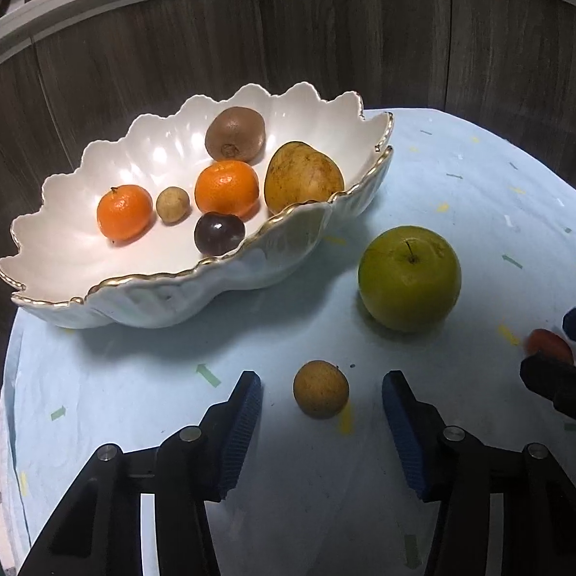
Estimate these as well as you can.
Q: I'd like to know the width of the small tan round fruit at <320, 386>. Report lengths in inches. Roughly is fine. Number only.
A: 1
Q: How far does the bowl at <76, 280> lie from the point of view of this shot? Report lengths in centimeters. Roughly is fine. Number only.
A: 15
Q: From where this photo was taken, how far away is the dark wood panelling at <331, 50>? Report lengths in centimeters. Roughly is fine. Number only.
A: 40
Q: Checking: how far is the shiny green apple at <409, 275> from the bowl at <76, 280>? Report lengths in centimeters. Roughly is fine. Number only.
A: 20
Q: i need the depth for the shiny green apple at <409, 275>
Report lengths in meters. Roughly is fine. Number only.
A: 0.11
